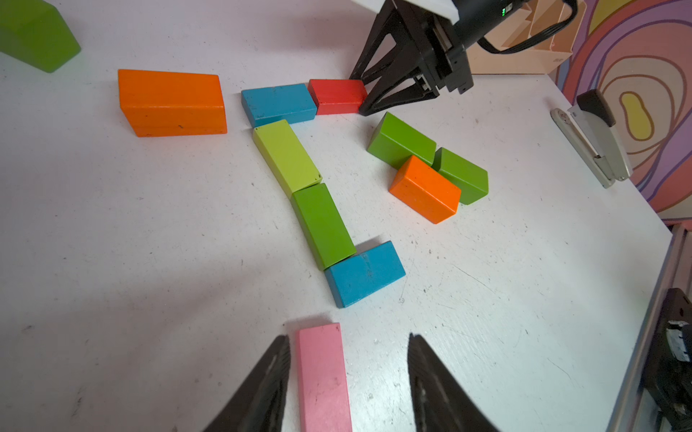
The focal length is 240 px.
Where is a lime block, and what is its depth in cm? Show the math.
Location: (287, 157)
Endpoints: (266, 124), (305, 188)
Size in pixels = sqrt((305 - 266)^2 + (188 - 124)^2) = 75 px
Physical size ≈ 6.0 cm
Distance from the camera = focal length * physical size / size in pixels = 240 * 6.0 / 75 = 19.2 cm
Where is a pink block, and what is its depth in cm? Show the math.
Location: (322, 374)
Endpoints: (298, 380), (346, 377)
Size in pixels = sqrt((346 - 298)^2 + (380 - 377)^2) = 48 px
Physical size ≈ 3.0 cm
Distance from the camera = focal length * physical size / size in pixels = 240 * 3.0 / 48 = 15.0 cm
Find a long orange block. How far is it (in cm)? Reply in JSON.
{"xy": [170, 101], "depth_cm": 16.2}
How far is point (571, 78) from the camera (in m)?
0.522
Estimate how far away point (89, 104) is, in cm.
17.1
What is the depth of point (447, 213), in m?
0.226
